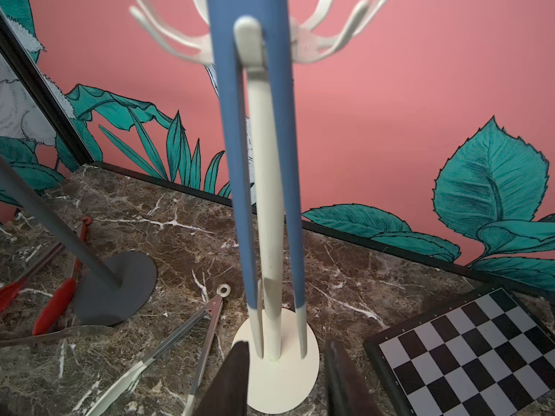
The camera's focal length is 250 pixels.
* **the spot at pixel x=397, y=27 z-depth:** 31.4 centimeters
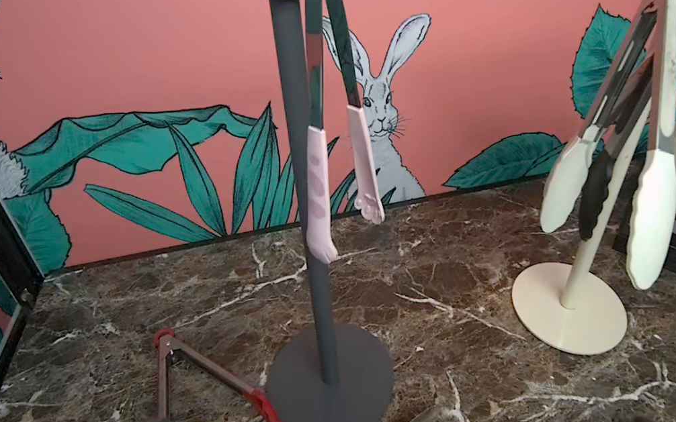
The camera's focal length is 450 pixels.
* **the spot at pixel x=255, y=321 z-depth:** 59.3 centimeters
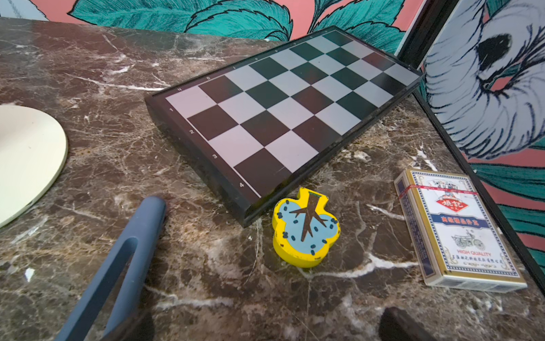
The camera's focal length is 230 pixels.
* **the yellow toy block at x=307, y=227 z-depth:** 16.4 centimeters
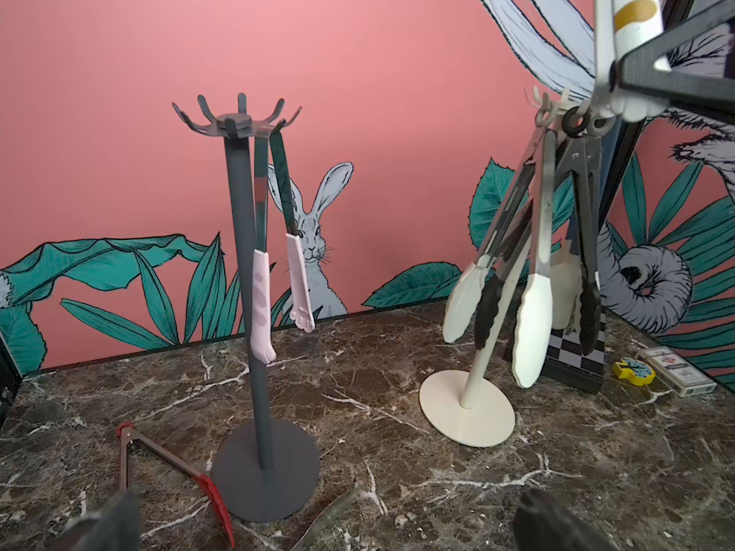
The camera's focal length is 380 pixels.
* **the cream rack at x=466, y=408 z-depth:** 60.4 centimeters
